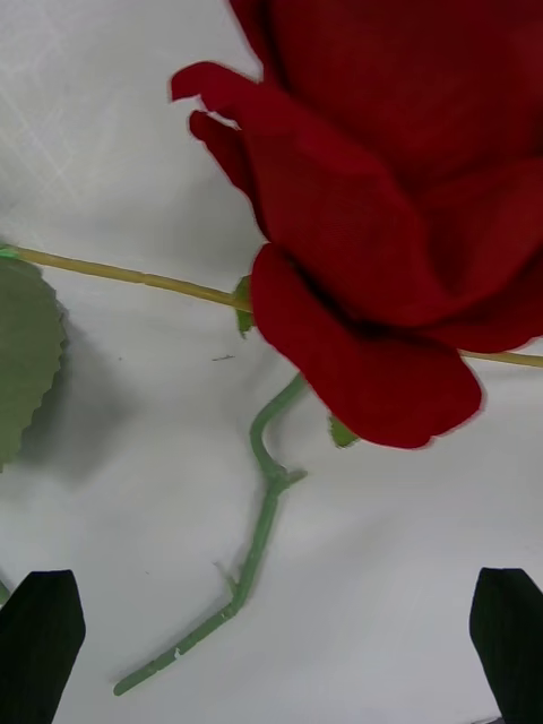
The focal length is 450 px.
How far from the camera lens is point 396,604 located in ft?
0.62

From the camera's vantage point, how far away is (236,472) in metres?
0.16

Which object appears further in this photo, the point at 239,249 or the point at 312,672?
the point at 312,672

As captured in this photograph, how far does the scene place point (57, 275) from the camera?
0.13 m

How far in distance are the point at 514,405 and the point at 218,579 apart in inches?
5.30

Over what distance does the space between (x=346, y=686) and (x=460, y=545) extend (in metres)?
0.10

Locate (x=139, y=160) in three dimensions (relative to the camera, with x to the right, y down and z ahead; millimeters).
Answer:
(-34, -54, 118)

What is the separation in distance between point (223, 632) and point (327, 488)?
3.87 inches

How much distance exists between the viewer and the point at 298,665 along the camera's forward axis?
21.1 centimetres

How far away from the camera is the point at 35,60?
0.11 metres

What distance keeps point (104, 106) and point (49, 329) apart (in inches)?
2.56

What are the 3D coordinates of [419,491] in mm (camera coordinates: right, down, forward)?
(56, 47, 161)

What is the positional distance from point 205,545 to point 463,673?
140mm

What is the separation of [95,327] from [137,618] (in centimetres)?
14.2

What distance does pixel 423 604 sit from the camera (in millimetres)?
187

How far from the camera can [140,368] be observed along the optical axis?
146 millimetres

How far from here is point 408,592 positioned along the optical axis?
18.4cm

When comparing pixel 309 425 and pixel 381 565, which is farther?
pixel 381 565

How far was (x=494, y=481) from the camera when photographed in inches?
6.20

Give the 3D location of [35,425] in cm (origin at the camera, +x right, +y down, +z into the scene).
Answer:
(-8.2, 2.2, 15.8)

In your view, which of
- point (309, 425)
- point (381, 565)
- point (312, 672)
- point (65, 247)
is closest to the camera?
point (65, 247)

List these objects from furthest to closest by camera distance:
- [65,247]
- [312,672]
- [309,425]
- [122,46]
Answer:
[312,672]
[309,425]
[65,247]
[122,46]

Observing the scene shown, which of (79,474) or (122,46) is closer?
(122,46)
